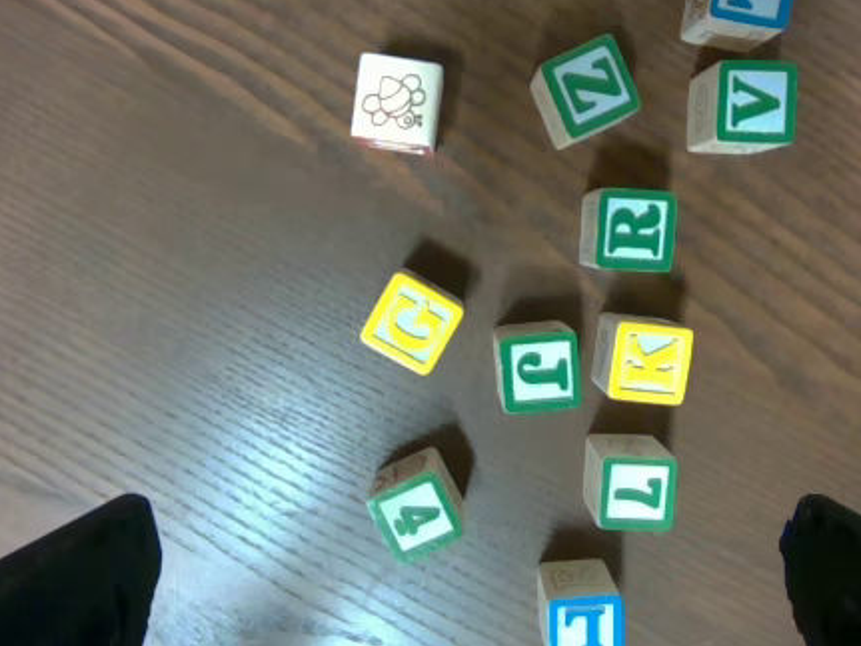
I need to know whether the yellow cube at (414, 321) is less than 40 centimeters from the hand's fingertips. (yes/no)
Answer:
Yes.
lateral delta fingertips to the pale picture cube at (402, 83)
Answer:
2.3 centimeters to the left.
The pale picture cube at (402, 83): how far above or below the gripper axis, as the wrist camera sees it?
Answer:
4.1 centimeters up.
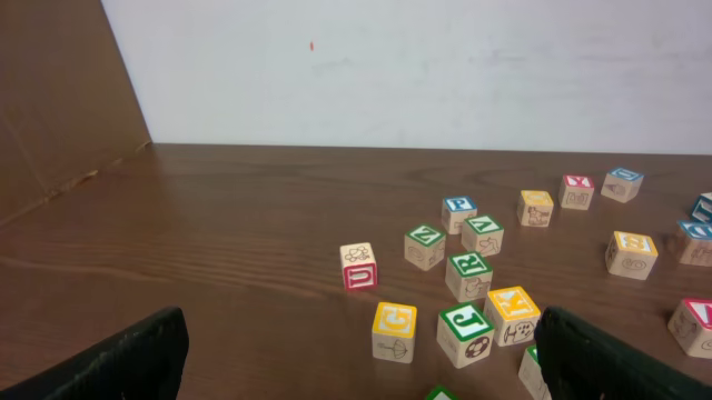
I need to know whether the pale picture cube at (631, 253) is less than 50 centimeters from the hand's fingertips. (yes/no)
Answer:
Yes.
